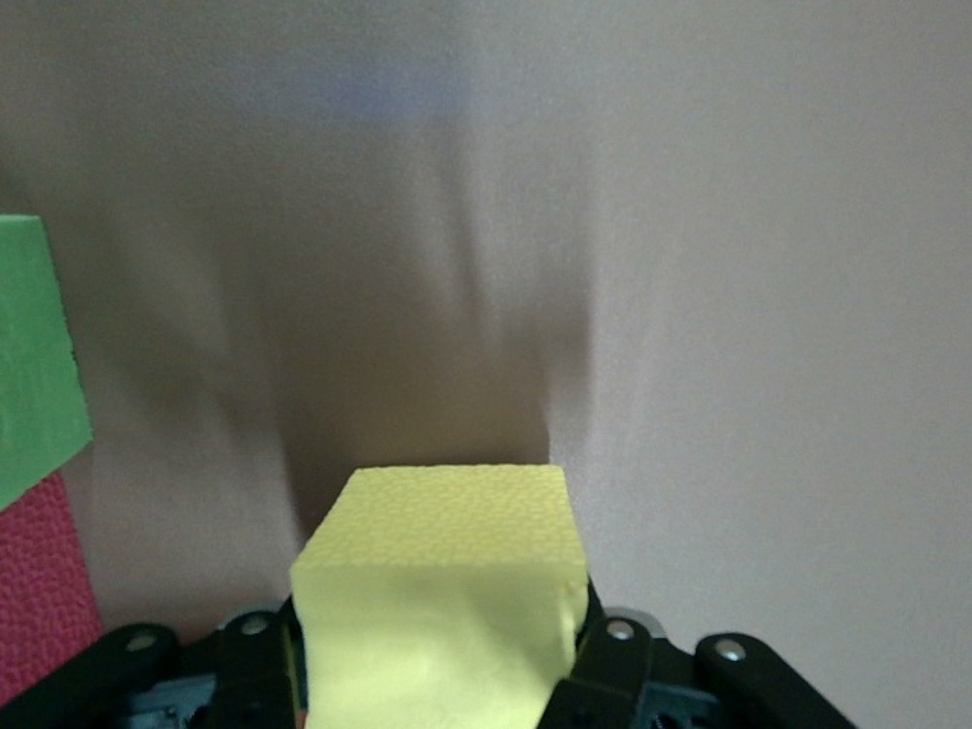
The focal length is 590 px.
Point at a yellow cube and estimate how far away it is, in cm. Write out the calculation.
Location: (441, 599)
Opposite edges: (293, 596), (586, 596)
Apparent size = 586 - 293 = 293 px
True size: about 5.8 cm
Distance from the camera = focal length * true size / apparent size = 590 * 5.8 / 293 = 11.7 cm
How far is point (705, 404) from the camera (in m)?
0.177
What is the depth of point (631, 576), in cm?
19.4
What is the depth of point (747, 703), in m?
0.093
